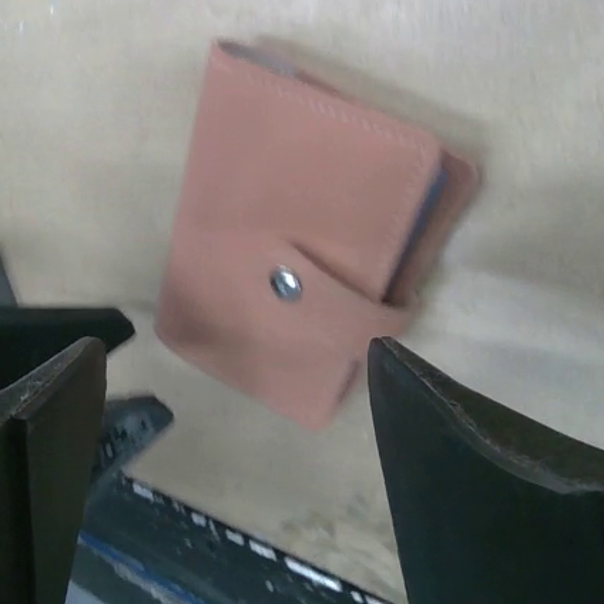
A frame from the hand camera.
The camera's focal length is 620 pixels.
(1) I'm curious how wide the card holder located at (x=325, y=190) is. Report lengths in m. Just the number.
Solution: 0.077
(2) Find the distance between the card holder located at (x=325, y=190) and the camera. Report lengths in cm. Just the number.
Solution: 16.3
